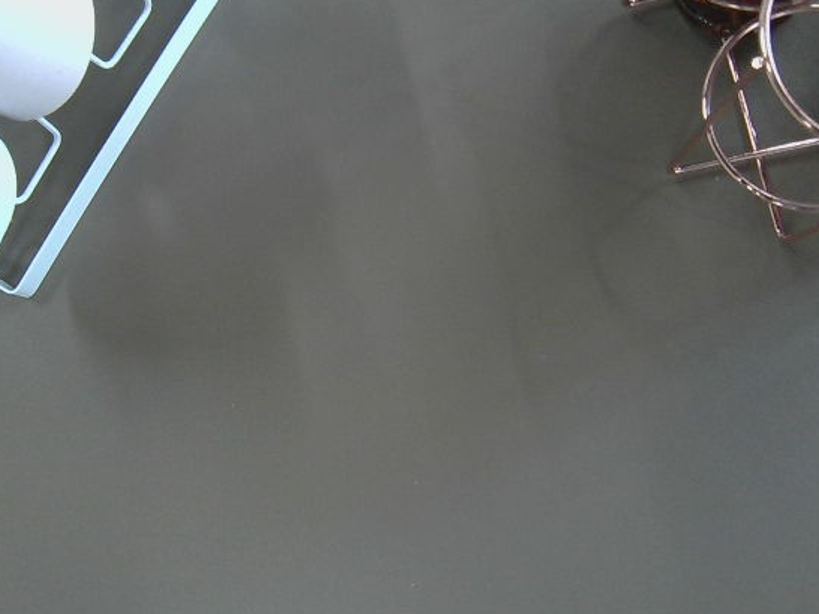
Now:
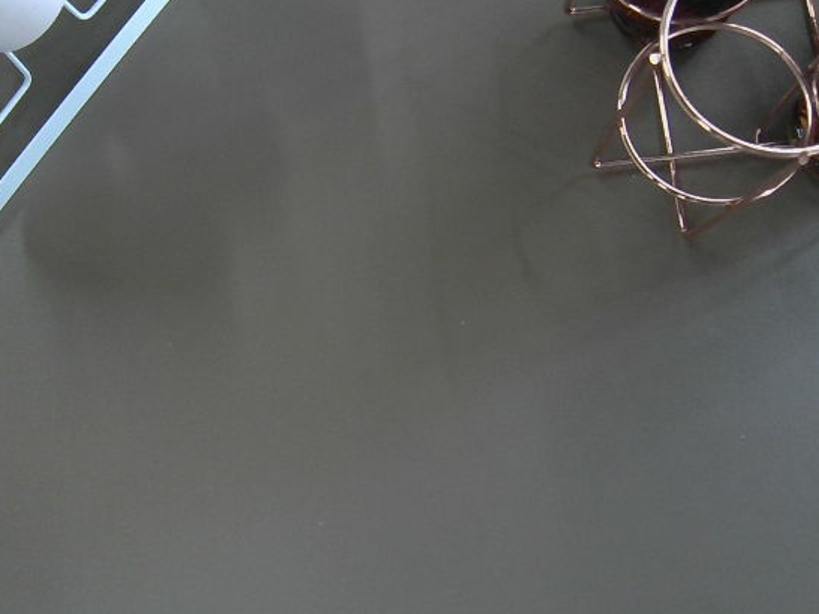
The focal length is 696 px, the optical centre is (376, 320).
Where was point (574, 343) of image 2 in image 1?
[666, 369]
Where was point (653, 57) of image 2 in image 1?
[755, 60]
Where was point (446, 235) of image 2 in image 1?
[515, 263]
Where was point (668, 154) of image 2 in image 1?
[752, 152]
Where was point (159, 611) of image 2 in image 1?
out of view
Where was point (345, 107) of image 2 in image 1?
[392, 133]
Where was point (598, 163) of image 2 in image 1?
[677, 169]
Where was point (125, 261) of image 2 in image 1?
[176, 319]
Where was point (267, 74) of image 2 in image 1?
[306, 105]
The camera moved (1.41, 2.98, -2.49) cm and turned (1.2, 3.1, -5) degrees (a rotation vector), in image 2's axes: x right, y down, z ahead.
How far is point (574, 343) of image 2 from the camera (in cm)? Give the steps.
In image 1: (666, 369)
Lens distortion: small
Without the rotation = (666, 369) rotated by (-1.2, -3.1, 5) degrees = (617, 406)
Shift in y = 406 - 343 = 63 px
Pixels from centre = 406 - 320 = 86 px
Depth = (focal length * move down - pixels from centre * move ahead) / shift = (696 * 2.98 - 86 * (-2.49)) / 63 = (2074.08 - (-214.14)) / 63 = 2288.22 / 63 = 36.3 cm
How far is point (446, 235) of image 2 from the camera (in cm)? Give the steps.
In image 1: (515, 263)
Lens distortion: small
Without the rotation = (515, 263) rotated by (-1.2, -3.1, 5) degrees = (480, 289)
Shift in y = 289 - 235 = 54 px
Pixels from centre = 289 - 320 = -31 px
Depth = (focal length * move down - pixels from centre * move ahead) / shift = (696 * 2.98 - (-31) * (-2.49)) / 54 = (2074.08 - 77.19) / 54 = 1996.89 / 54 = 37.0 cm
